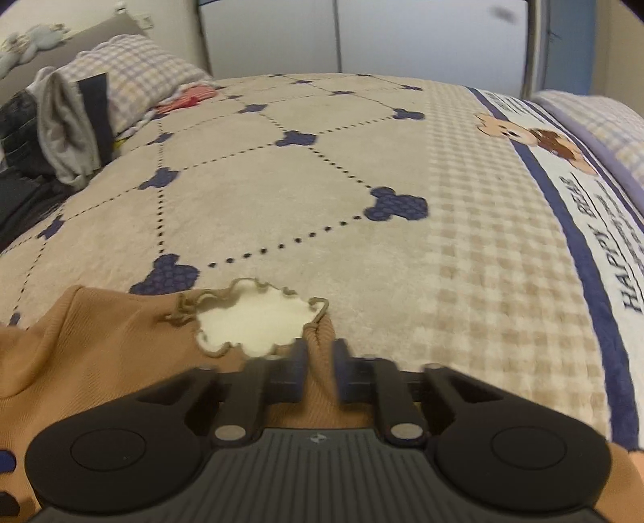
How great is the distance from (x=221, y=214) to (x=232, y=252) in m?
0.063

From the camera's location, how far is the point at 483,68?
3.050 ft

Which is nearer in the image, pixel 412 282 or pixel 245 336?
pixel 245 336

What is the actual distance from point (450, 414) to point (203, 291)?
0.162 m

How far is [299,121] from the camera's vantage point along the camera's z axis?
45.5 cm

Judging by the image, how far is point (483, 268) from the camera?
0.198 metres

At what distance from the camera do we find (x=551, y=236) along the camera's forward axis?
21.7 centimetres

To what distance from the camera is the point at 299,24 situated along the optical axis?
104.5 centimetres

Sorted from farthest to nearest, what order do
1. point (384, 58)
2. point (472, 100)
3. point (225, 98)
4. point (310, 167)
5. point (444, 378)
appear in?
1. point (384, 58)
2. point (225, 98)
3. point (472, 100)
4. point (310, 167)
5. point (444, 378)

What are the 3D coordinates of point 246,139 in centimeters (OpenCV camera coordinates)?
(-10.8, -20.4, 41.6)

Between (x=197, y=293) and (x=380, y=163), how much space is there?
0.824 feet

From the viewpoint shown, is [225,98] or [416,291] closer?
[416,291]

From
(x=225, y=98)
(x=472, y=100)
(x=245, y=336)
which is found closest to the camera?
(x=245, y=336)

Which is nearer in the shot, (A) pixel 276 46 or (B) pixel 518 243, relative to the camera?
(B) pixel 518 243

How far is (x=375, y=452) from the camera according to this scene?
0.051 m

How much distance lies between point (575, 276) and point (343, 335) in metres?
0.205

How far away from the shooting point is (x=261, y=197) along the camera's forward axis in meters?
0.294

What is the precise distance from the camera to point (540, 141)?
0.387 metres

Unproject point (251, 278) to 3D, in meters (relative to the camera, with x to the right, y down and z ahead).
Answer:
(-0.044, 0.004, 0.196)

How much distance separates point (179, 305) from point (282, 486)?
6.25 inches

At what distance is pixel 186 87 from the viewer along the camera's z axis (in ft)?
2.300

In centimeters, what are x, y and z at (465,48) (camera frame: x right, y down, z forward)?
(63.6, -96.2, 89.3)
